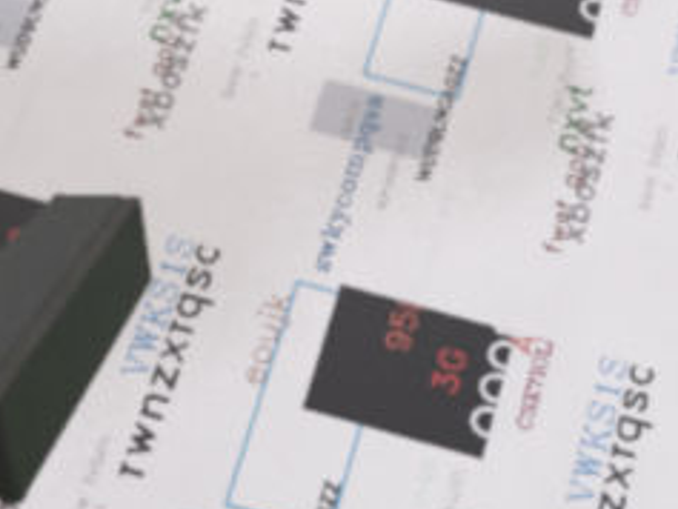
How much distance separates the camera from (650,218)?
217 millimetres

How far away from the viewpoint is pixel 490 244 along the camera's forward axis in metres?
0.22

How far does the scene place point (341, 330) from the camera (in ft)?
0.72

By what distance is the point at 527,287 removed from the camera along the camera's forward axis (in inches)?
8.56

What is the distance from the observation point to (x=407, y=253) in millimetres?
221

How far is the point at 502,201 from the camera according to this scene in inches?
8.71

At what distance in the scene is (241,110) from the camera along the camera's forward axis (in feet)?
0.76

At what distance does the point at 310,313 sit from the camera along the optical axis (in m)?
0.22

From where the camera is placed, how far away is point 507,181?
22.2cm

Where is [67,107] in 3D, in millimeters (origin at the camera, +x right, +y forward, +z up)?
(-57, 234, 32)

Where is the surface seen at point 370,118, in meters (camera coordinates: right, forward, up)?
(0.007, 0.227, 0.029)
